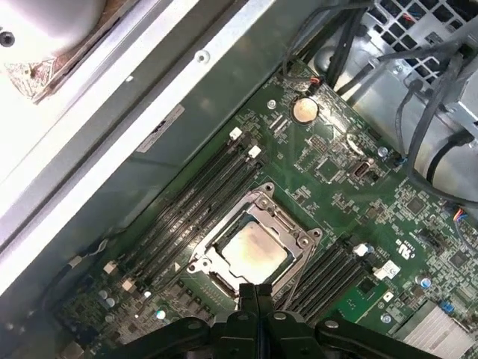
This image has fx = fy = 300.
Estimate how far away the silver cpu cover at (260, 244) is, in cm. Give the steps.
True size ≈ 8.2 cm
Edges: (219, 287), (288, 215)
Size in the image = √((288 − 219)² + (287 − 215)²) = 100 px
Distance from the camera = focal length × true size ÷ size in the image = 300 × 8.2 ÷ 100 = 24.6 cm
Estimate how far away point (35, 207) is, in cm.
10.1
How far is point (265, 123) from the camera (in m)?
0.248
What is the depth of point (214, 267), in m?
0.248
